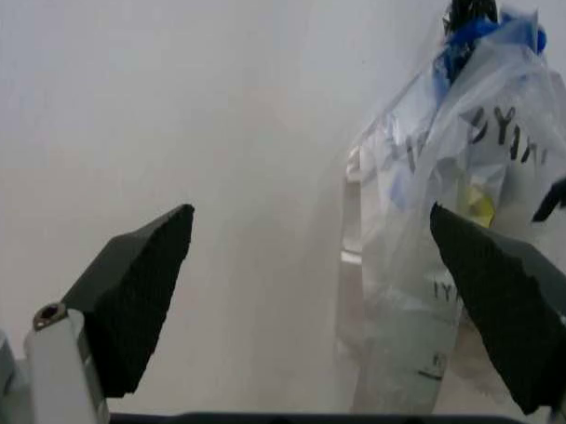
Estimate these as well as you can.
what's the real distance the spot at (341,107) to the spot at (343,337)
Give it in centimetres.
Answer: 25.9 cm
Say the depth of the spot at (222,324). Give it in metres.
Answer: 0.535 m
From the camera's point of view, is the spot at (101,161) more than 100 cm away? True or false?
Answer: False
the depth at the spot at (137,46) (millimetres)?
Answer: 437 mm
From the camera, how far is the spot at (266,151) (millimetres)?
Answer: 467 mm
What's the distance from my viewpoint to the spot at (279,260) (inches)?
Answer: 19.9 in
